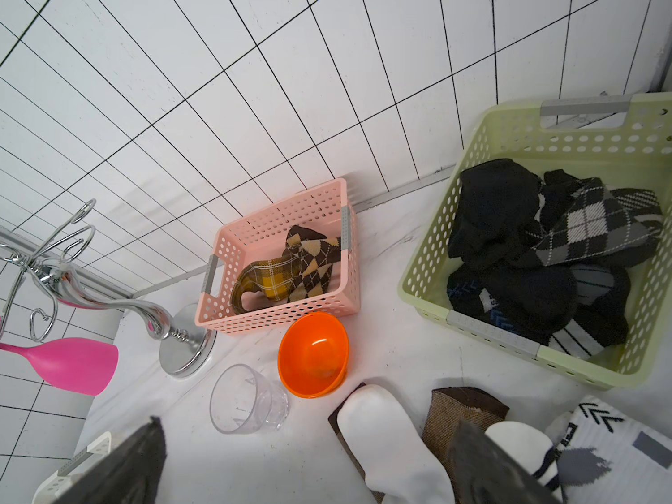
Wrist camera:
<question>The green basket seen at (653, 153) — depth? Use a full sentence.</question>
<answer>The green basket seen at (653, 153) sits 34.6 centimetres from the camera.</answer>
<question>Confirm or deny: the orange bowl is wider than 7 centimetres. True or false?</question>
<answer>true</answer>
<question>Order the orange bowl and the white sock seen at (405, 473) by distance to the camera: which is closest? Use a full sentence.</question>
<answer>Measured from the camera, the closer of the orange bowl and the white sock seen at (405, 473) is the white sock.</answer>
